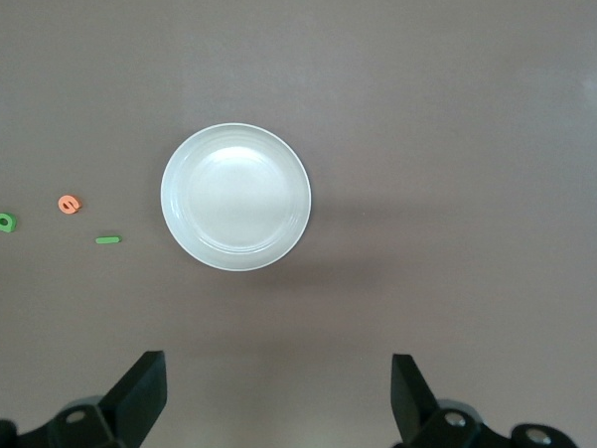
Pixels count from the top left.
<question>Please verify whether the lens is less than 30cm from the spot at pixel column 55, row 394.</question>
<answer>no</answer>
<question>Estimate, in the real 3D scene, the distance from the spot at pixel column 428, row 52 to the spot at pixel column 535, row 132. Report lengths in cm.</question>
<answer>I get 18.8cm.</answer>
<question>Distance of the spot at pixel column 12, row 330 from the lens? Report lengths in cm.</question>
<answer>About 57.0cm.</answer>
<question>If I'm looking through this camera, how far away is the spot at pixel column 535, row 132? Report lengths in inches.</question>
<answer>The camera is 20.5in from the spot at pixel column 535, row 132.</answer>
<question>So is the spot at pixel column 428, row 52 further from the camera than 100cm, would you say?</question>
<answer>no</answer>
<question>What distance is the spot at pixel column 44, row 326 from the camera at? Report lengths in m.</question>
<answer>Roughly 0.570m from the viewpoint.</answer>
